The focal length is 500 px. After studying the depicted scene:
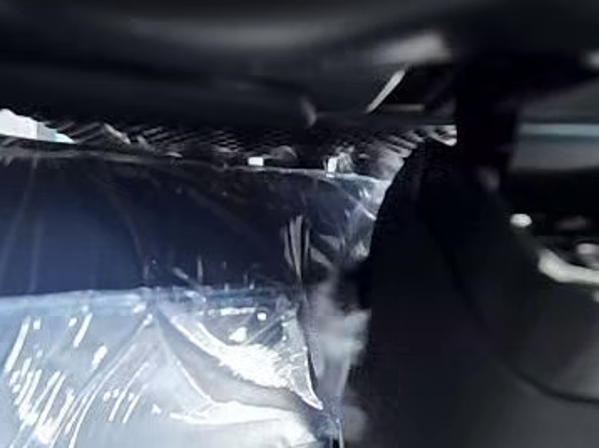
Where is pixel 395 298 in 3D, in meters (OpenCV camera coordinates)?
(0.013, 0.010, 0.068)

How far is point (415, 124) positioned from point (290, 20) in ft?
0.085

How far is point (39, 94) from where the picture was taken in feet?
0.204

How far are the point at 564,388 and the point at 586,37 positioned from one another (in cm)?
3.7

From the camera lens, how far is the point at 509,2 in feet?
0.165

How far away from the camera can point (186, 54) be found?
5.4 cm

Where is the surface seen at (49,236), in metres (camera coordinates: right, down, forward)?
(-0.035, 0.002, 0.068)

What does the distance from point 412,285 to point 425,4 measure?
0.033 metres

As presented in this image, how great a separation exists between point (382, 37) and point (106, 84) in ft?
0.107

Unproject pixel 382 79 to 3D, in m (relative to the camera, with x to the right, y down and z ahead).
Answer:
(0.009, -0.016, 0.058)

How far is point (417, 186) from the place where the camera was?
64 mm

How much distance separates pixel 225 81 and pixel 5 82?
0.028m

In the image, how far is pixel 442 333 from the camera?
0.062m

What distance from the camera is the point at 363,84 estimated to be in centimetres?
5.9

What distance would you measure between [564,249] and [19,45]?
6.4 cm

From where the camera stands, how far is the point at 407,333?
67 mm

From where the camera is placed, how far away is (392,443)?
71 mm

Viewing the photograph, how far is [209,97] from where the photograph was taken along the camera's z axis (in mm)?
61
